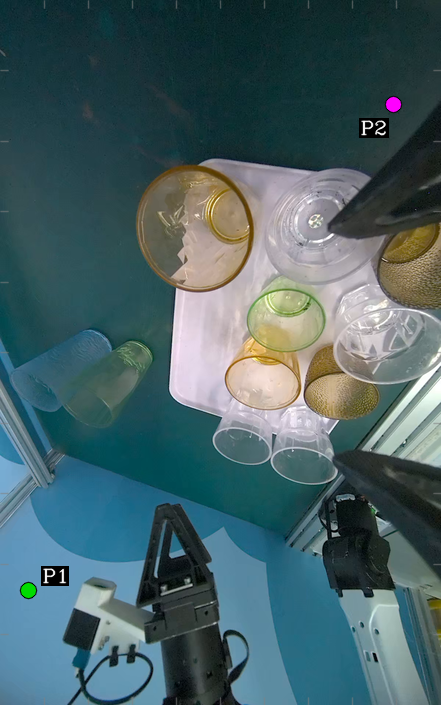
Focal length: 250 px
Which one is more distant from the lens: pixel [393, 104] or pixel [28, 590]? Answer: Pixel [28, 590]
